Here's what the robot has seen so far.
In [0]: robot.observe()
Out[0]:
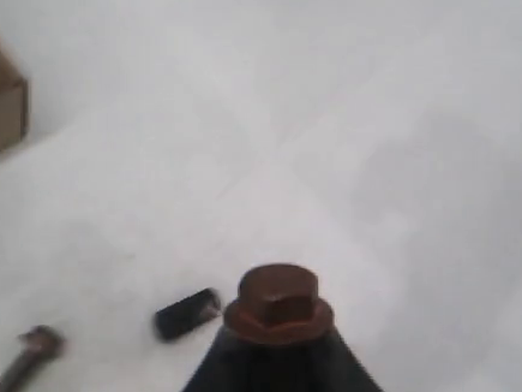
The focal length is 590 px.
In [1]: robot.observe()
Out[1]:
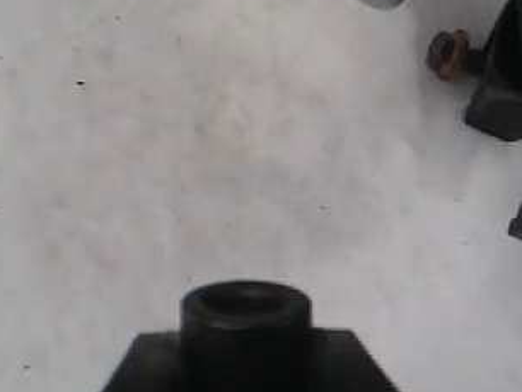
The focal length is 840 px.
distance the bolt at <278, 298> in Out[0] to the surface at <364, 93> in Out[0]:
42 centimetres.
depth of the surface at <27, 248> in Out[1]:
29 centimetres.
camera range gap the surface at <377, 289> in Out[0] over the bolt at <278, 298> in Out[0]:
31 centimetres.
